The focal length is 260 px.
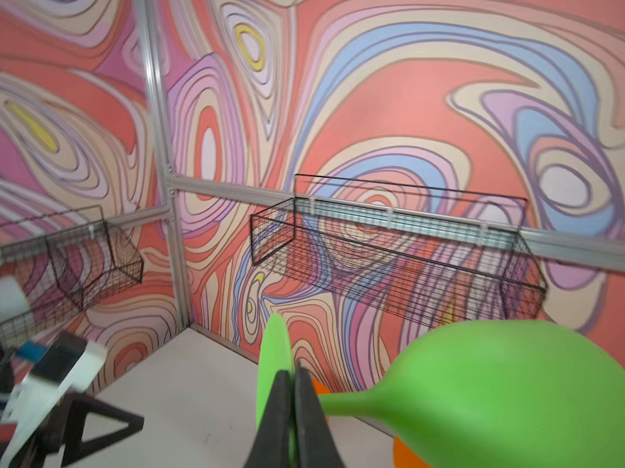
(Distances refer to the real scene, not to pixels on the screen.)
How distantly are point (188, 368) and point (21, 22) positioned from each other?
78.2cm

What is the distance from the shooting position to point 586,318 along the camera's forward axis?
1.421ft

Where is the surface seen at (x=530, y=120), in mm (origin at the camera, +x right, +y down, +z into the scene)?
(307, -151, 405)

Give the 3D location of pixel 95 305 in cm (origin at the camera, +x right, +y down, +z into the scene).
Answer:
(-56.0, 17.3, 62.3)

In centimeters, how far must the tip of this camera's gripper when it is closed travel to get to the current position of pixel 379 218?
41.1

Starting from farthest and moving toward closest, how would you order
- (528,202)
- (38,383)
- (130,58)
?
1. (130,58)
2. (528,202)
3. (38,383)

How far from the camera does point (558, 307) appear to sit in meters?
0.445

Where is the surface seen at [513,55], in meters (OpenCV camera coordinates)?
(0.277, -0.234, 0.396)

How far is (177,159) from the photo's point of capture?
71.5 cm

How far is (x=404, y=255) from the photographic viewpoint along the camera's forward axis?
516mm

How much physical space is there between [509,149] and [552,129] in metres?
0.048

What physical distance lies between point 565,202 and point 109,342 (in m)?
1.002

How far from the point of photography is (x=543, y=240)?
39.2 centimetres

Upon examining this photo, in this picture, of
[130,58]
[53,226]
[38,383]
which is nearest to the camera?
[38,383]

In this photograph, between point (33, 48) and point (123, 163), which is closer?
point (33, 48)

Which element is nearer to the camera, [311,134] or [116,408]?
[116,408]

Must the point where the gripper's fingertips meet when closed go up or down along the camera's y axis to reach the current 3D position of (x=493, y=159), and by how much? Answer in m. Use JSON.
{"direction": "up", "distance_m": 0.158}

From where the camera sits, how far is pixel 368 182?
1.714 feet

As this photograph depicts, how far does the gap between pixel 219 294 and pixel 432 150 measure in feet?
2.177

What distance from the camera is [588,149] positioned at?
1.272 feet

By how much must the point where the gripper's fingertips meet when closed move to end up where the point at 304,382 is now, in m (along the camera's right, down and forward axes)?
(0.007, -0.007, -0.012)

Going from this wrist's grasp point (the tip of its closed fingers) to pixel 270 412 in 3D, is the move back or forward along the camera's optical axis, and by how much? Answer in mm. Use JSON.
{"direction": "back", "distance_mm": 23}

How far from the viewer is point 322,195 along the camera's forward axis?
0.569m

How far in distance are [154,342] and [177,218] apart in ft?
1.257

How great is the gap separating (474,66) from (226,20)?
0.492 metres

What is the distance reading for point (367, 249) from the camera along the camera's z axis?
0.558 metres

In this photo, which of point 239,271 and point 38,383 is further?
point 239,271
